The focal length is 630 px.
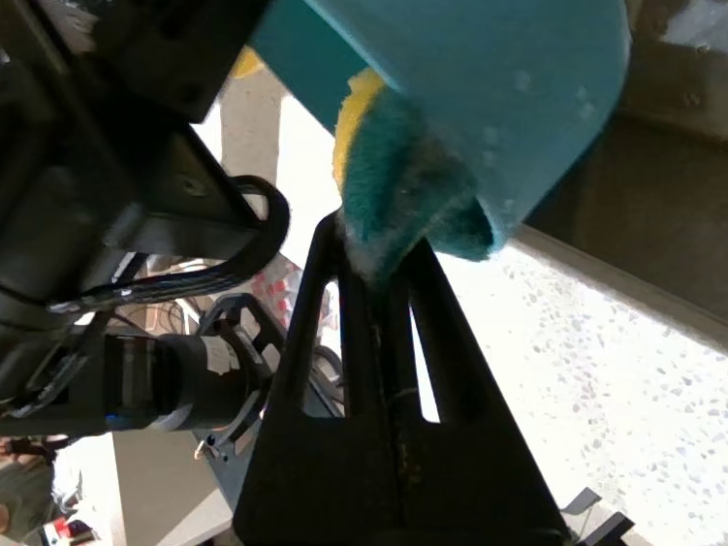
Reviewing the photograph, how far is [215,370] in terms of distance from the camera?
1.739 feet

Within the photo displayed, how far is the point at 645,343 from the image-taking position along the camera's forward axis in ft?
0.849

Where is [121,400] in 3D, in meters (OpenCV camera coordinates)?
(-0.179, 0.094, 0.448)

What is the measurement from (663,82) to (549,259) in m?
0.223

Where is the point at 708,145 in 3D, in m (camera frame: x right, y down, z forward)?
(0.213, -0.079, 0.404)

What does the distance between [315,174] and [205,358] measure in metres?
0.216

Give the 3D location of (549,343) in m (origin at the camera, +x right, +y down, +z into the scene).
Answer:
(0.084, 0.032, 0.297)

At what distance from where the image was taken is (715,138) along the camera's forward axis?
1.307 ft

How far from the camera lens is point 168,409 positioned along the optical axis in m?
0.498

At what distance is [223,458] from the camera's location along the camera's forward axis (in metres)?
0.583

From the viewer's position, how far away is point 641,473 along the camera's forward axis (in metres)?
0.277

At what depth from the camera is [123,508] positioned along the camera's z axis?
150.6 centimetres

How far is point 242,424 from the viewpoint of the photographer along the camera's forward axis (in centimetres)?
55.6

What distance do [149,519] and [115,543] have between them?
10.2cm

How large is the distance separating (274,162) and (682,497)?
1.005ft

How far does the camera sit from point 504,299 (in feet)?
1.017

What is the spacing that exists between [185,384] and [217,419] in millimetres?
56

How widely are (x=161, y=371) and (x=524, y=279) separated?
12.40 inches
